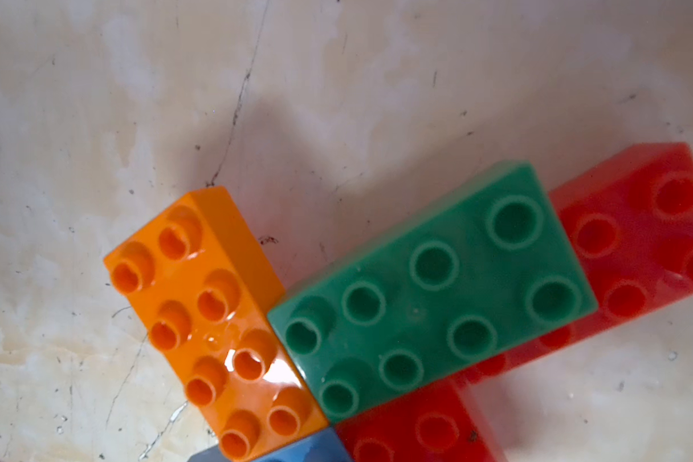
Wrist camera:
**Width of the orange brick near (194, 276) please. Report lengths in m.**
0.034

